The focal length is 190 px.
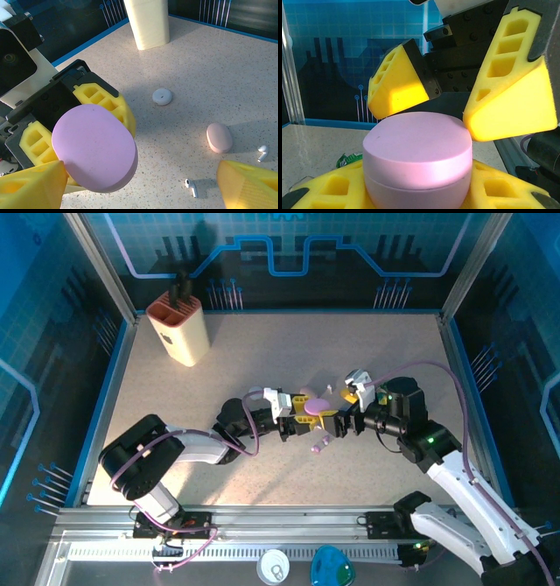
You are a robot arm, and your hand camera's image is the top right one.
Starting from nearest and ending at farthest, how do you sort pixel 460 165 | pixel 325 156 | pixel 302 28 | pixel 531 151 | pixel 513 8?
1. pixel 460 165
2. pixel 513 8
3. pixel 531 151
4. pixel 325 156
5. pixel 302 28

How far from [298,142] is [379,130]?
1.983ft

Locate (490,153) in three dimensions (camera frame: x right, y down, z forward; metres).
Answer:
(0.187, 0.130, 0.518)

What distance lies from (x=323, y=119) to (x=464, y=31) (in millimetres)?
736

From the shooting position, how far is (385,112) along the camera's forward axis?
0.151 metres

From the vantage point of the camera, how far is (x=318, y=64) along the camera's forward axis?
0.669 m

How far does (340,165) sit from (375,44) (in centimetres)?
39.8

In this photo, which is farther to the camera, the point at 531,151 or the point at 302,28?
the point at 302,28

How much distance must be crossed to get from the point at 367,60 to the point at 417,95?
0.523 meters

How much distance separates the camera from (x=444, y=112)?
2.179ft

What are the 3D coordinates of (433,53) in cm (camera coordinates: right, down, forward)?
(1.1, -4.7, 17.7)

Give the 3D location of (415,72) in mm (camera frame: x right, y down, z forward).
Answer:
(-5, -29, 172)

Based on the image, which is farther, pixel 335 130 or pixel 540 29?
pixel 335 130

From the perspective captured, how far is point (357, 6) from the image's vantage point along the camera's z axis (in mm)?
590

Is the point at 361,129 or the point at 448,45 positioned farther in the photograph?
the point at 361,129

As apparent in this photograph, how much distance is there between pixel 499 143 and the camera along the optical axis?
1.853 ft

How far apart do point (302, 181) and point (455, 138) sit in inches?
15.07

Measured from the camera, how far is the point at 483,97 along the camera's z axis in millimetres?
78

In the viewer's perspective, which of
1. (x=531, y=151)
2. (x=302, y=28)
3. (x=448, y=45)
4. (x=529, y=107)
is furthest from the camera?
(x=302, y=28)

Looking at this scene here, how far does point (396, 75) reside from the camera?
0.158 m

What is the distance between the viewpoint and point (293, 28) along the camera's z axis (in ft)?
2.087

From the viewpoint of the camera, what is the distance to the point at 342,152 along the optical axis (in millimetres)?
511

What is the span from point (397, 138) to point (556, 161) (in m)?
0.321
